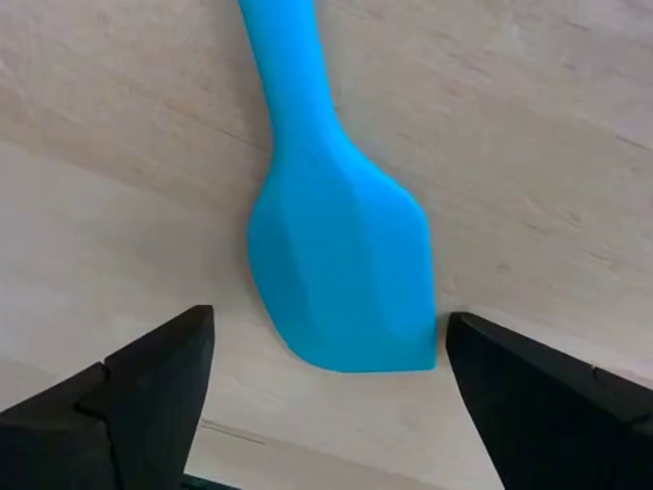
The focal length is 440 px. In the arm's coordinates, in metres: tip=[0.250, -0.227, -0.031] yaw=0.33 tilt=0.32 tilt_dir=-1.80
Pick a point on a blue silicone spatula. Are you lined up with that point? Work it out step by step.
Blue silicone spatula: pixel (338, 259)
Going straight down, the gripper lands at: (331, 325)
Offset right in the picture ≈ 0.000 m
Offset up in the picture ≈ 0.021 m
Picture right, in the arm's axes = (cos(yaw), sin(yaw)) = (cos(0.33), sin(0.33)) = (0.946, 0.324)
Picture up, in the arm's axes = (-sin(yaw), cos(yaw)) = (-0.324, 0.946)
Move = offset right × picture right + offset up × picture up = 0.000 × (0.946, 0.324) + 0.021 × (-0.324, 0.946) = (-0.007, 0.020) m
New position = tip + move = (0.250, -0.227) + (-0.007, 0.020) = (0.243, -0.207) m
Distance to move = √((-0.007)² + 0.020²) = 0.021 m
Lined up (within 0.02 m)? 0.021 ≥ 0.02, so no
